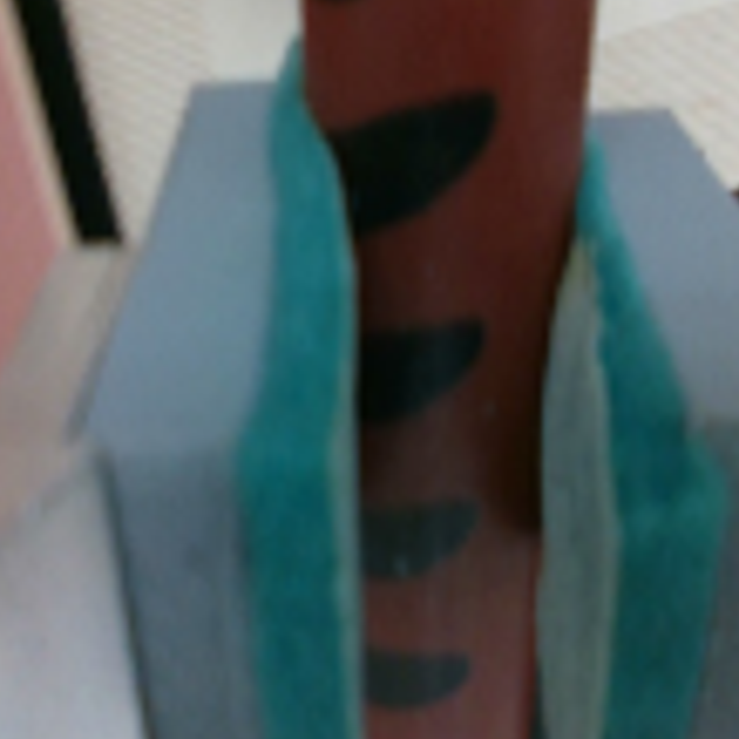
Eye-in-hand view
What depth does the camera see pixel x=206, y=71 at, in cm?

26.0

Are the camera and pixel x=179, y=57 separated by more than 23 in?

nope

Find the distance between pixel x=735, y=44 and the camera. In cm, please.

25.3

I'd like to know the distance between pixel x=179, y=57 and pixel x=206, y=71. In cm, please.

0.9

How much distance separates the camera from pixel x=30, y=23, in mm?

239

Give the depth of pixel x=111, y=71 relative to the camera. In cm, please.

25.6

